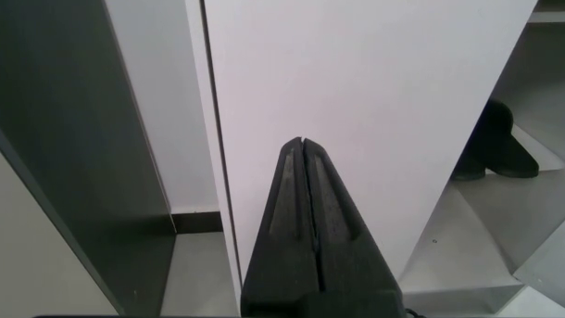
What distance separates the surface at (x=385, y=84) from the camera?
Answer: 27.9 cm
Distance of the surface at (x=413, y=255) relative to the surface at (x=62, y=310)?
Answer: 62.2 cm
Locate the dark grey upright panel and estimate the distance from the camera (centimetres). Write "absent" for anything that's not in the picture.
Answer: (x=46, y=130), 33.0 cm
